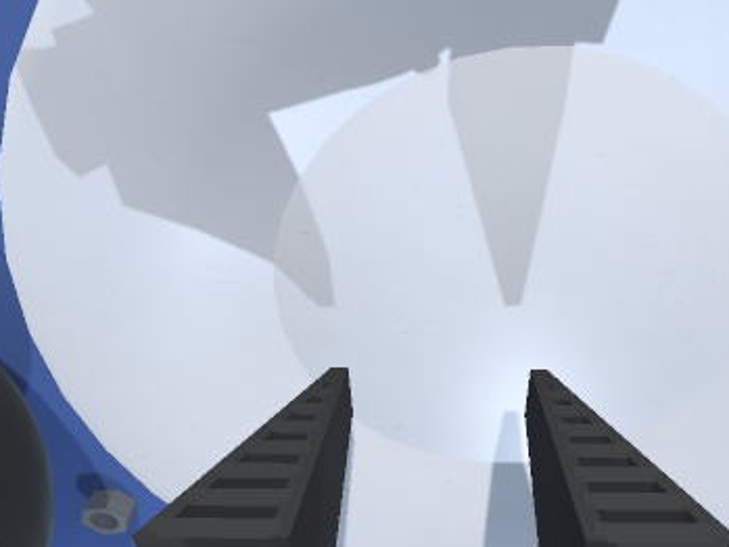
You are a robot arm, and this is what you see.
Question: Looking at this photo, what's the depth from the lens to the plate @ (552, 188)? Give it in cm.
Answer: 11

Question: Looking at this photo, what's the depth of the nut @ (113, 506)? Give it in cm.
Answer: 18

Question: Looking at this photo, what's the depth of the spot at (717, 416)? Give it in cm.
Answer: 13

